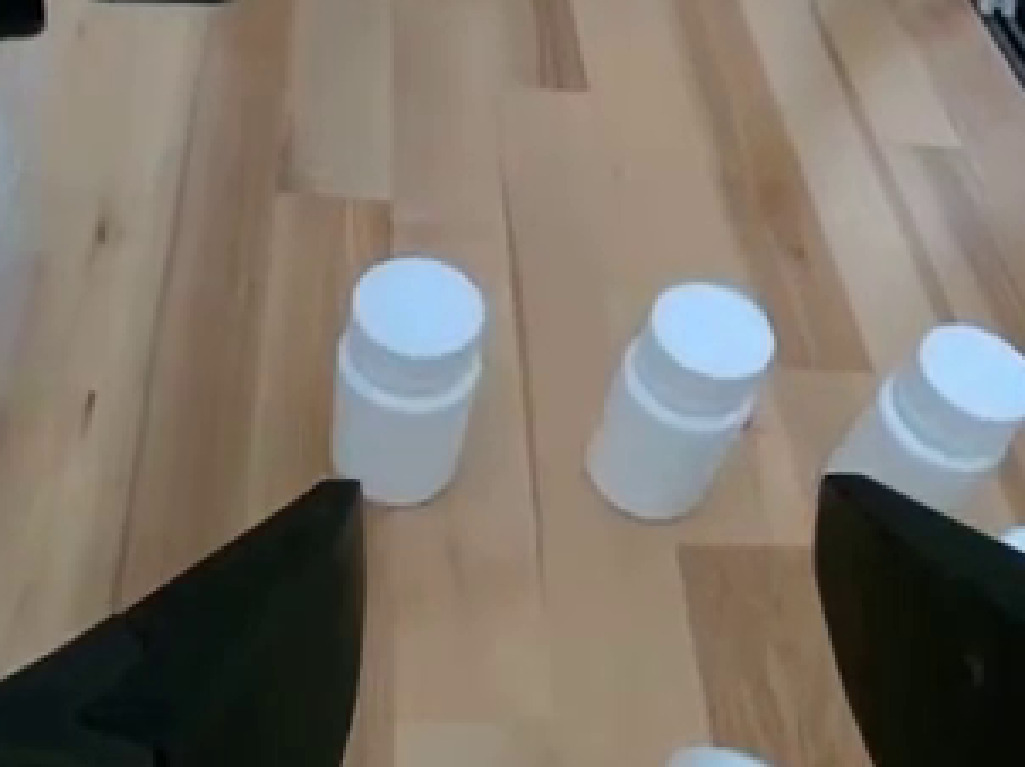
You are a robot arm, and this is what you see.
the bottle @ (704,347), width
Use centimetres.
Looks like 3.8 centimeters.
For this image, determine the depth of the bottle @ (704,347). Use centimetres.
30.1 centimeters from the camera.
